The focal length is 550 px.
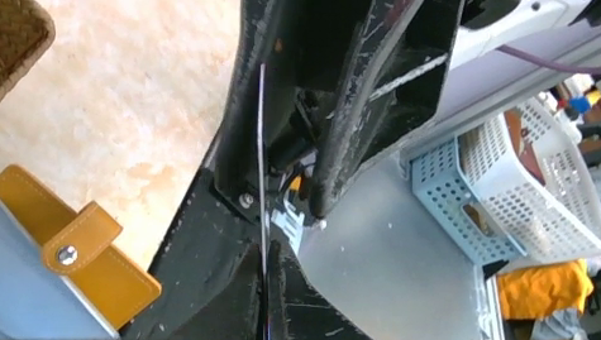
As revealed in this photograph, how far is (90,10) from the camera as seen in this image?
46.8cm

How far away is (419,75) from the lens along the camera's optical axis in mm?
193

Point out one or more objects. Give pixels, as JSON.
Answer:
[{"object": "card", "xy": [262, 170]}]

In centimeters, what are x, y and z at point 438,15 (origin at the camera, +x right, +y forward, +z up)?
(4.5, 18.4, 5.1)

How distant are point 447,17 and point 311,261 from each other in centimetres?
40.2

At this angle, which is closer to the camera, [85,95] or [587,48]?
[85,95]

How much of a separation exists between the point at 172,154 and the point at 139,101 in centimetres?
5.4

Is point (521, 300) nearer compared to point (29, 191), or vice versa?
point (29, 191)

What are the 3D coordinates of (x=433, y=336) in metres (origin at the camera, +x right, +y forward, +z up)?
(0.168, 0.698, -0.212)

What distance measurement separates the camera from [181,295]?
1.324 ft

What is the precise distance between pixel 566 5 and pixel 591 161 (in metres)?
0.82

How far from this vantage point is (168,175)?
453 mm

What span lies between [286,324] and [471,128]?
0.81 meters

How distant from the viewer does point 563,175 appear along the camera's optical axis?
3.357 ft

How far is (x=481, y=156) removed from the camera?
819 millimetres

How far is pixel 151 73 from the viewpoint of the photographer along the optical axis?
0.49m

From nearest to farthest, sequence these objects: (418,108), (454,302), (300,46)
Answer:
(300,46) < (418,108) < (454,302)

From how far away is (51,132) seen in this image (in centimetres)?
37.6
